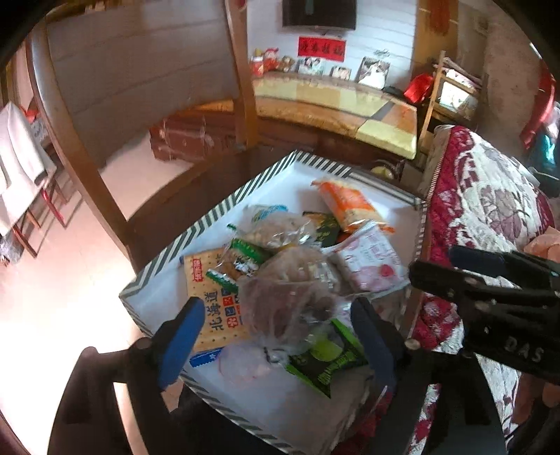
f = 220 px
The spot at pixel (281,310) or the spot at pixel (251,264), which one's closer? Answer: spot at pixel (281,310)
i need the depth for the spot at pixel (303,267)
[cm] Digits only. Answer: 16.9
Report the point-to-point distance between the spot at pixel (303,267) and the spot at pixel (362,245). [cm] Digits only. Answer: 6.0
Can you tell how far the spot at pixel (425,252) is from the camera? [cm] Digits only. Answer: 24.3
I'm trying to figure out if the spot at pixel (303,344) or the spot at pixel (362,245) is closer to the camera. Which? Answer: spot at pixel (303,344)
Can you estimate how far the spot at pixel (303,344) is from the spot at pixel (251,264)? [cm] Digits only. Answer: 7.8
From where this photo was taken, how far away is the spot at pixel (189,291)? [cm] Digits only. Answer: 18.9
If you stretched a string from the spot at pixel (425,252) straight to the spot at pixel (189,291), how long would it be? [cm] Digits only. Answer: 29.1
